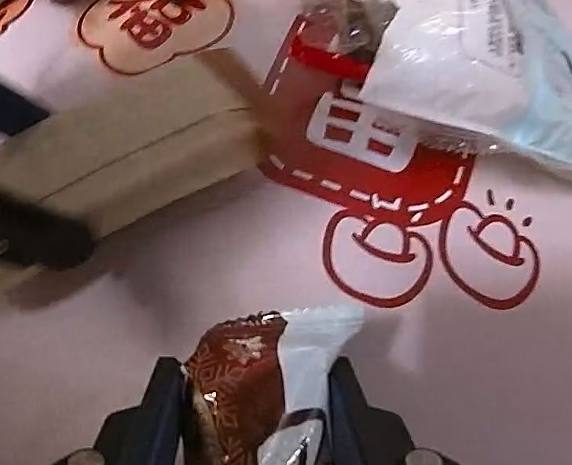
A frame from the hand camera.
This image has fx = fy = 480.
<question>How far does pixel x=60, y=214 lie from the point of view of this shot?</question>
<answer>Approx. 12.4 cm</answer>
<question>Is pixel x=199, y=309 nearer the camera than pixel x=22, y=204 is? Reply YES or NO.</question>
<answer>NO</answer>
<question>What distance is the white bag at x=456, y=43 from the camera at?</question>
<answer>Approx. 14.0 cm</answer>
